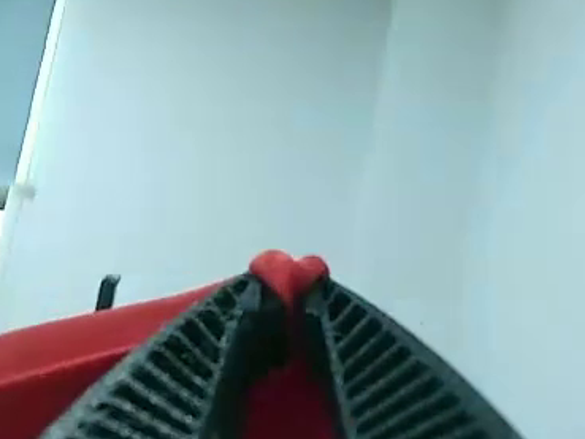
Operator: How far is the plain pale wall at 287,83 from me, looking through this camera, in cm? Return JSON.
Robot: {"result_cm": 208.2}
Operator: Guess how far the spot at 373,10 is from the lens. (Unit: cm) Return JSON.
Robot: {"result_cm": 209.3}
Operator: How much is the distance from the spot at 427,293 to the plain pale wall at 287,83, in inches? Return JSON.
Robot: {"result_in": 30.7}
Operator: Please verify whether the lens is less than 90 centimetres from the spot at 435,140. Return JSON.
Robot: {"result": false}
